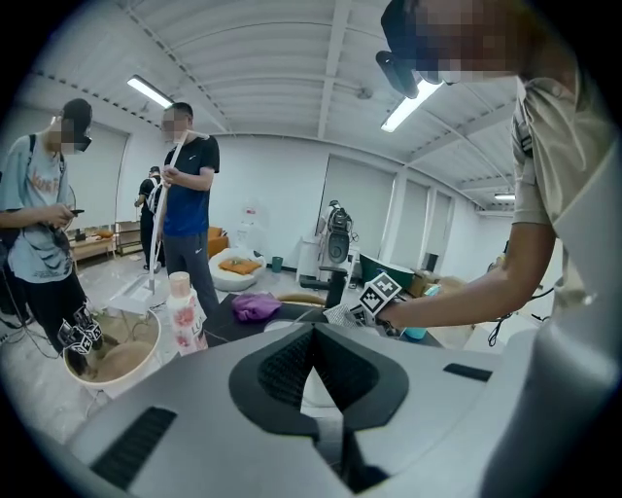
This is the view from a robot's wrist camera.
**Of the surface at [319, 137] and the pink bottle at pixel [185, 314], which sits deeper in the scene?**
the surface at [319, 137]

**What is the distance between the camera and the surface at [294, 285]? Measure in metres. A rough figure will do.**
2.5 meters

**How far do you reckon the surface at [294, 285] is from the pink bottle at pixel [185, 314]? Measure in metres. A rough figure will do.**
2.4 meters

